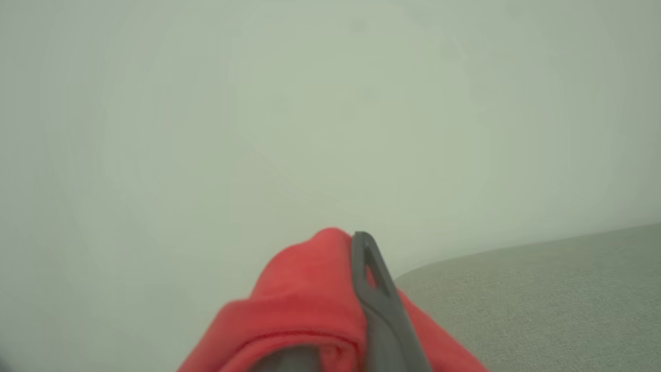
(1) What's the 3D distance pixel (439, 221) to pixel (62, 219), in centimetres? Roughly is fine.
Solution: 65 cm
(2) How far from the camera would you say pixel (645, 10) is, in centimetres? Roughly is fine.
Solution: 44 cm
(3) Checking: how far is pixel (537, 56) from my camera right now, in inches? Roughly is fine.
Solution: 19 in
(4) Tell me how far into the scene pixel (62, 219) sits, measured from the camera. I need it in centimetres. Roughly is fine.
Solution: 65 cm
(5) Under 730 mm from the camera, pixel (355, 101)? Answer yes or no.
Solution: Yes
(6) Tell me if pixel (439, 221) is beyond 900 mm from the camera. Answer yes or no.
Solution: No
